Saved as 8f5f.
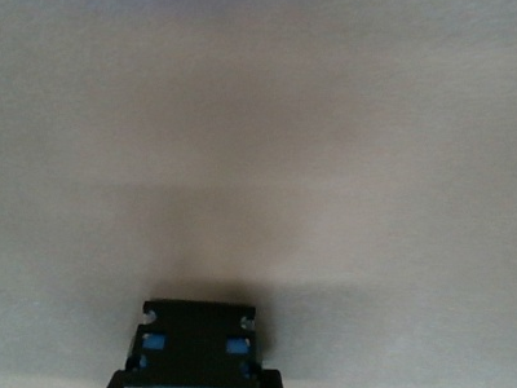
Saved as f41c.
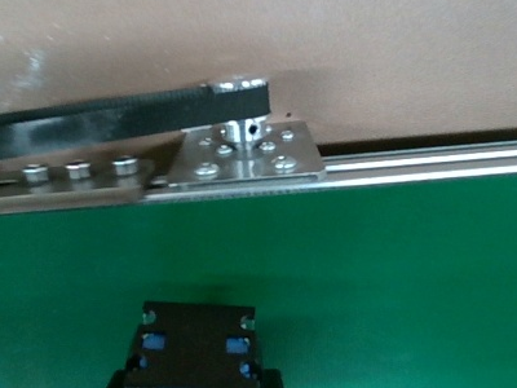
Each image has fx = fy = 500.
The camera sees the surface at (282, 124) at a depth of 20.0cm.
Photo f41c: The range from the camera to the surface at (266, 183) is 15.0cm.
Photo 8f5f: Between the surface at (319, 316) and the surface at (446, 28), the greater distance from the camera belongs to the surface at (319, 316).
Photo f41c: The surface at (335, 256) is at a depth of 15.8cm.
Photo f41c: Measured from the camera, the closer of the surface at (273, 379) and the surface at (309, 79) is the surface at (273, 379).
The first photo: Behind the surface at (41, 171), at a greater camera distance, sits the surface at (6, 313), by 2.7cm.
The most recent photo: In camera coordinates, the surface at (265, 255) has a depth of 15.7cm.
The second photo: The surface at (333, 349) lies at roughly 17.1cm from the camera.
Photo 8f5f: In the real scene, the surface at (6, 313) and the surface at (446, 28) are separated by 13.6cm, point to point.
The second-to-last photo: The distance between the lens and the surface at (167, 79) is 10.3cm.
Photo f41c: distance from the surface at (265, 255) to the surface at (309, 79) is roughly 8.3cm
